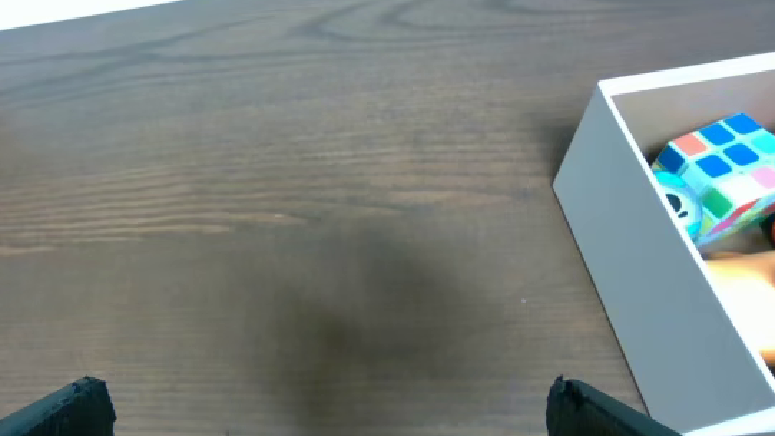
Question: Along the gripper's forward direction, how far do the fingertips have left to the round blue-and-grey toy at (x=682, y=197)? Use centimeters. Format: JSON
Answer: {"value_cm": 18.4}

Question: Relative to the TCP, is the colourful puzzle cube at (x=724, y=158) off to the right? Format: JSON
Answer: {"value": true}

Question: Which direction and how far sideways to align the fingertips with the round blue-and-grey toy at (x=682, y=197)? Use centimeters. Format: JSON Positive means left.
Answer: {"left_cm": -21.1}

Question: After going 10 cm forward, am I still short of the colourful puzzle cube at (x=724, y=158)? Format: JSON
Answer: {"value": true}

